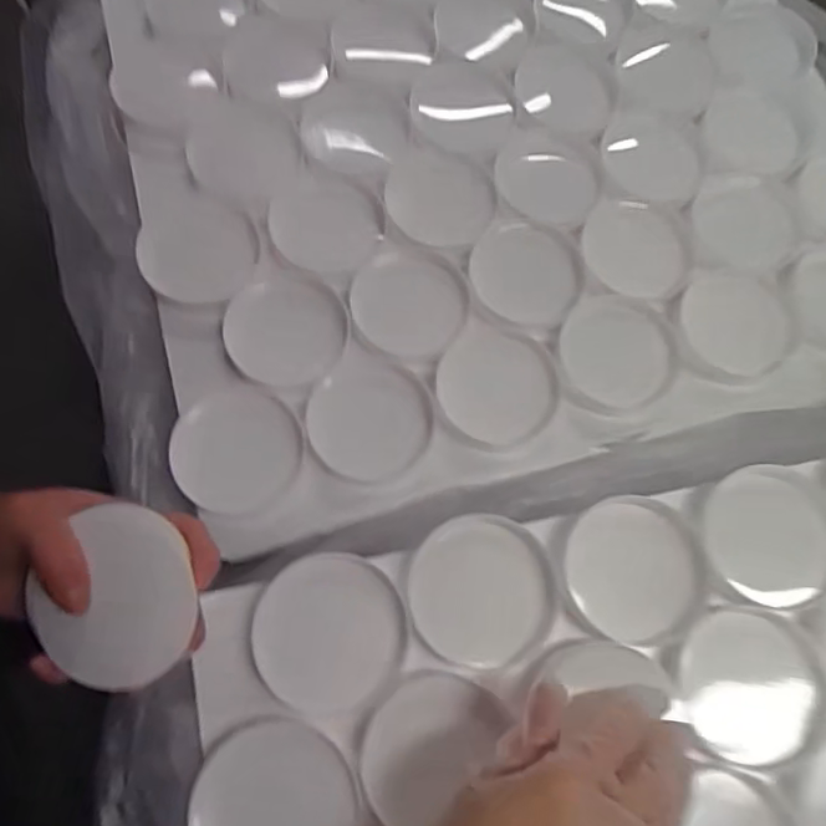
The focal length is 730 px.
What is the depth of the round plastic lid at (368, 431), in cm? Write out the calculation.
Opposite edges: (305, 422), (432, 422)
Actual span ~ 7.8 cm
Span in pixels = 432 - 305 = 127 px
Depth = focal length * actual span / span in pixels = 730 * 7.8 / 127 = 44.8 cm
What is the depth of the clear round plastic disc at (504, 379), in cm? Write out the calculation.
Opposite edges: (435, 386), (558, 386)
Actual span ~ 7.7 cm
Span in pixels = 558 - 435 = 123 px
Depth = focal length * actual span / span in pixels = 730 * 7.7 / 123 = 45.7 cm
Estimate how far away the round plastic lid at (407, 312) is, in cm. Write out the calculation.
Opposite edges: (349, 306), (467, 306)
Actual span ~ 7.7 cm
Span in pixels = 467 - 349 = 118 px
Depth = focal length * actual span / span in pixels = 730 * 7.7 / 118 = 47.6 cm
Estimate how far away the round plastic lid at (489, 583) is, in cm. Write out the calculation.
Opposite edges: (479, 514), (479, 670)
Actual span ~ 8.2 cm
Span in pixels = 670 - 514 = 156 px
Depth = focal length * actual span / span in pixels = 730 * 8.2 / 156 = 38.4 cm
